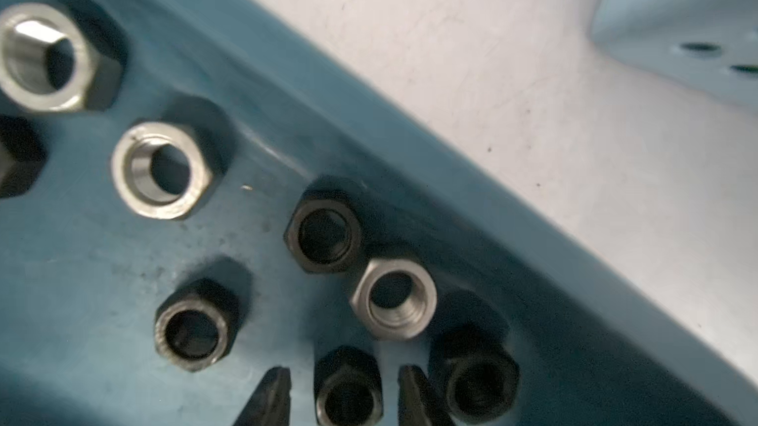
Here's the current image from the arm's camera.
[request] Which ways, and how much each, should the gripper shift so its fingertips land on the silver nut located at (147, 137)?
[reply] 5.1 centimetres to the left, 6.3 centimetres up, 1.9 centimetres forward
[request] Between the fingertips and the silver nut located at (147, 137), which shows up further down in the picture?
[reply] the fingertips
